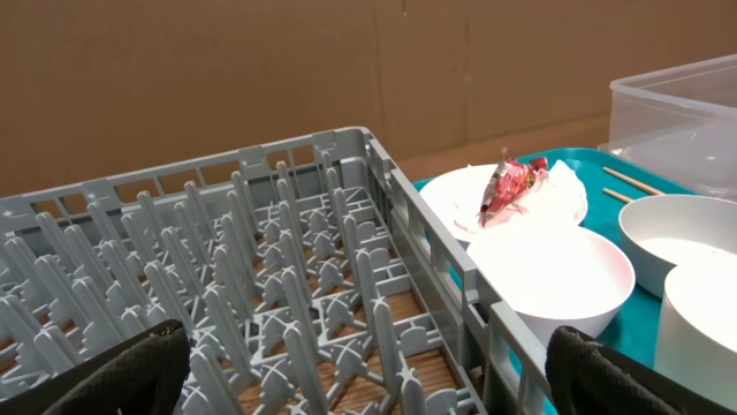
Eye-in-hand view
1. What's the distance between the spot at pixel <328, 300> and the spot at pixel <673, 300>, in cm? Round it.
25
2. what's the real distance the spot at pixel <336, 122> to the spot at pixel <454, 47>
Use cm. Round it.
21
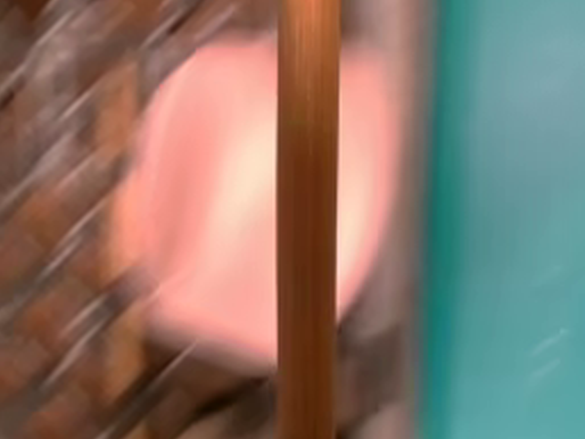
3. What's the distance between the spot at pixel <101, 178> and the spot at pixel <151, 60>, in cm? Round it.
6
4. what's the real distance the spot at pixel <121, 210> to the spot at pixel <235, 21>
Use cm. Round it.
10
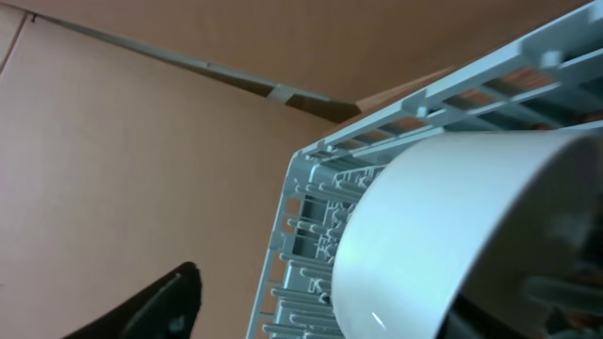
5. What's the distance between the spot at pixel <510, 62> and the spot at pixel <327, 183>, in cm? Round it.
39
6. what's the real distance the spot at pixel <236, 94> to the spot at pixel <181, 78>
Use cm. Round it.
13
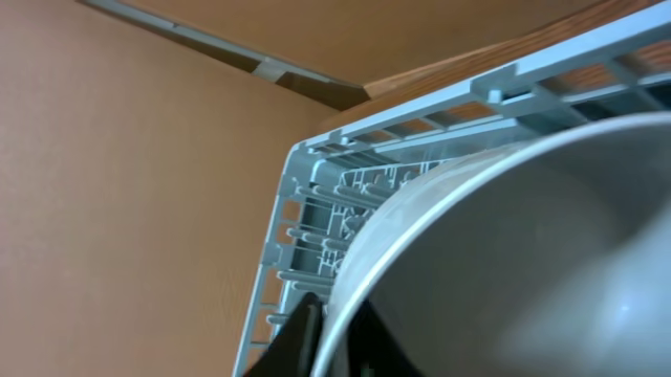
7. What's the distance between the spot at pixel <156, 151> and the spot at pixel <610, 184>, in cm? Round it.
63
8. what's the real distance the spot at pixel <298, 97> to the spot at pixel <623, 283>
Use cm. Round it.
65
